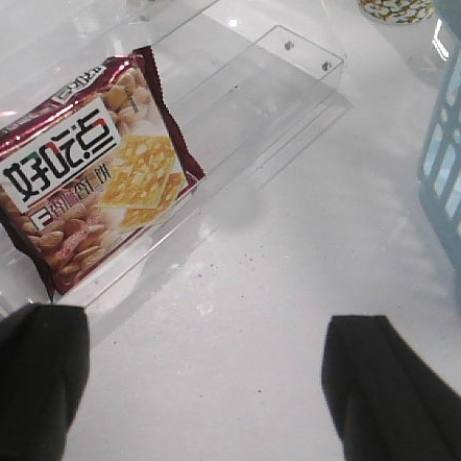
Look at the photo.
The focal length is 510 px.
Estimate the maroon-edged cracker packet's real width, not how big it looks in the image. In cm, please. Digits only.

13.6

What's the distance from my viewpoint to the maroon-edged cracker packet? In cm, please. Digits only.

33.0

